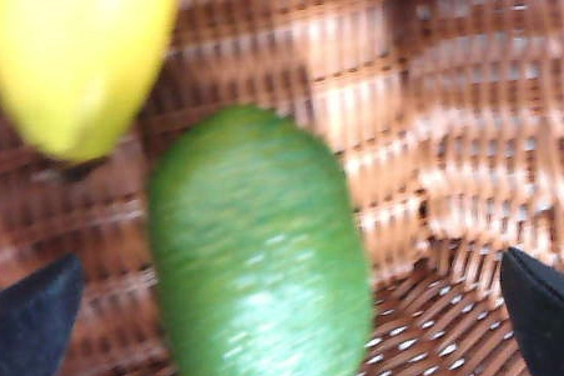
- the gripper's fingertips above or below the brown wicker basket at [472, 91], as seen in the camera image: below
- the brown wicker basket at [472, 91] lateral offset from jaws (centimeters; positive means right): 4.8
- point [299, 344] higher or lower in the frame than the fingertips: lower
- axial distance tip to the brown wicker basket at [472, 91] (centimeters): 4.4
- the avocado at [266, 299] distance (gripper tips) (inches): 0.4
